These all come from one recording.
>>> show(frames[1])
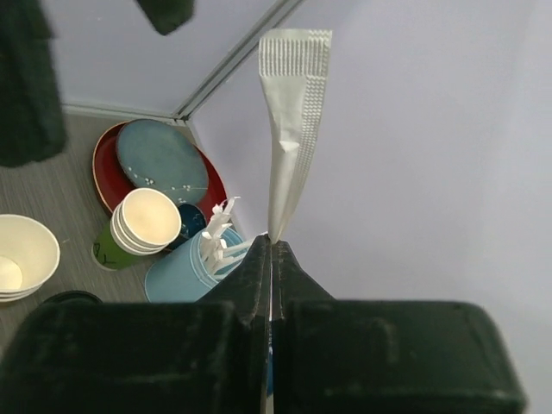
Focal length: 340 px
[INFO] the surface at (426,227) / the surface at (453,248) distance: 5.6 cm
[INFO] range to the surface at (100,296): 50.8 cm
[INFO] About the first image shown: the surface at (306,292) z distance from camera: 8.5 cm
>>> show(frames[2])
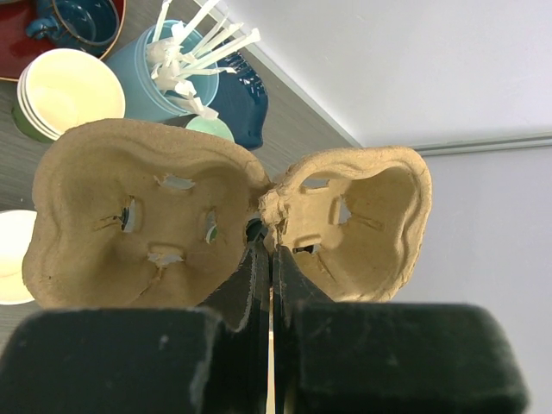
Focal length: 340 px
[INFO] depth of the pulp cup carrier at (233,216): 17.5 cm
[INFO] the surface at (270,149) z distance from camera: 74.6 cm
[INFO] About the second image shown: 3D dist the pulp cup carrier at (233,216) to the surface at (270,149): 58.7 cm
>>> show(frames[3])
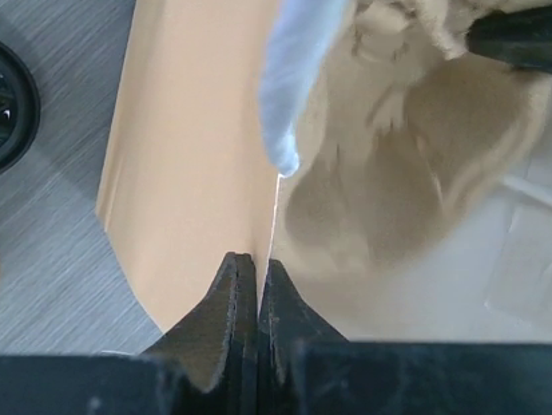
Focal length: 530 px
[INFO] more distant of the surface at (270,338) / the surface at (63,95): the surface at (63,95)
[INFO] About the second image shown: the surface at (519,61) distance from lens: 62.7 cm
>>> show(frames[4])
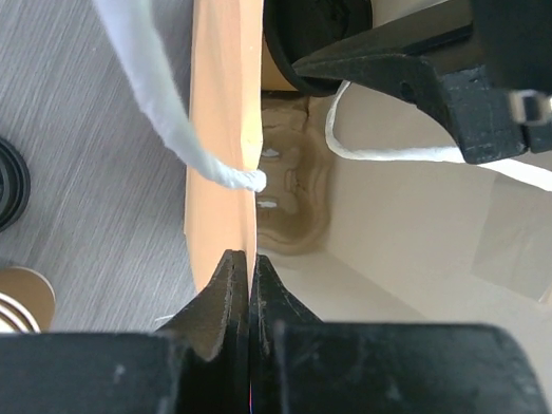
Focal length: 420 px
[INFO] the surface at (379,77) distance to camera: 14.3 cm
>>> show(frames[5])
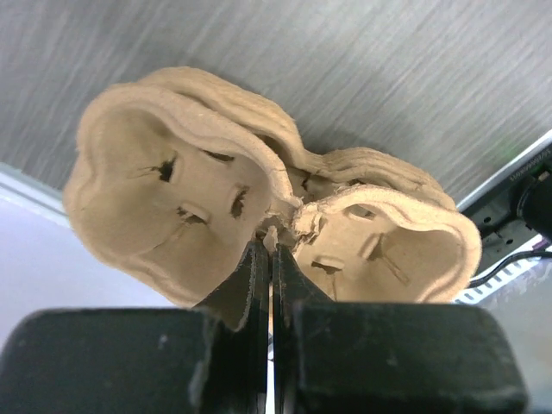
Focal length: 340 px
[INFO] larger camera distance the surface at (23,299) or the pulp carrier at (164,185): the surface at (23,299)
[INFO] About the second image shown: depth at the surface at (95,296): 15.9 cm
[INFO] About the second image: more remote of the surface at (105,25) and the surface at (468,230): the surface at (468,230)
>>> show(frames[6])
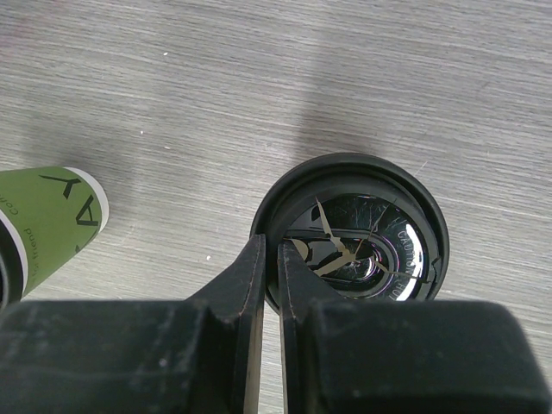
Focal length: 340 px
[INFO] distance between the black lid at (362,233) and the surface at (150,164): 17.6 cm
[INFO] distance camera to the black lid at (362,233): 14.6 cm
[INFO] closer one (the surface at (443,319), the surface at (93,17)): the surface at (443,319)
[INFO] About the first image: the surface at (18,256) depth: 38.9 cm
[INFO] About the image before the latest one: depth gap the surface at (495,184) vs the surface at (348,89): 5.3 cm
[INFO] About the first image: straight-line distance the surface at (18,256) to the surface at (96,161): 25.5 cm
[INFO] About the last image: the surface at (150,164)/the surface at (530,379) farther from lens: the surface at (150,164)
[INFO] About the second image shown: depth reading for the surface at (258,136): 67.9 cm
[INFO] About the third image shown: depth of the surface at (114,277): 37.3 cm
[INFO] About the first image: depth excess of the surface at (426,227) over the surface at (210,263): 13.9 cm
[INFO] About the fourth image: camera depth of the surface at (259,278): 10.8 cm
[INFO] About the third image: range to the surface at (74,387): 3.3 cm
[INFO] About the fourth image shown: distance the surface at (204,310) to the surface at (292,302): 2.0 cm
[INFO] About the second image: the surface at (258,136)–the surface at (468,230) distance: 60.2 cm
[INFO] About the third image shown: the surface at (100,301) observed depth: 37.3 cm
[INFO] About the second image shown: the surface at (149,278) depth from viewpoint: 17.6 cm
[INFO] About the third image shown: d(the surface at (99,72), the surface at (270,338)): 30.2 cm
